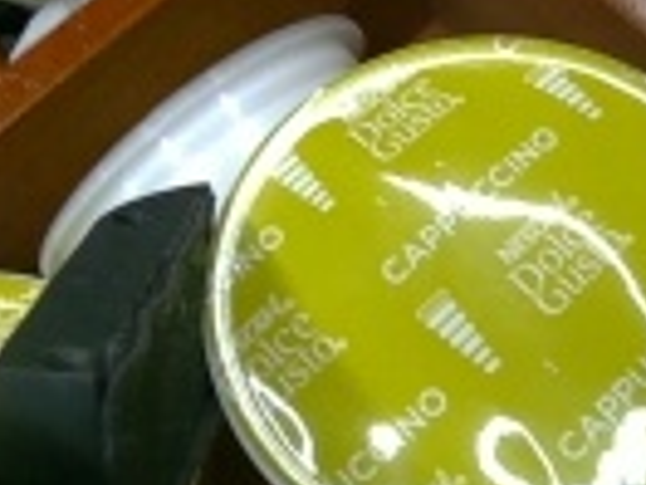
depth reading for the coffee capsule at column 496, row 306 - 8 centimetres
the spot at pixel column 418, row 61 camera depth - 9 centimetres
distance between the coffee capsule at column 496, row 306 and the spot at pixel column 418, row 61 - 2 centimetres
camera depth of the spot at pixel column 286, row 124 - 9 centimetres
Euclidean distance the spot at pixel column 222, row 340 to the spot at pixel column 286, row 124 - 2 centimetres
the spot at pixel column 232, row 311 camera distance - 9 centimetres
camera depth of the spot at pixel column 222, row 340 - 9 centimetres
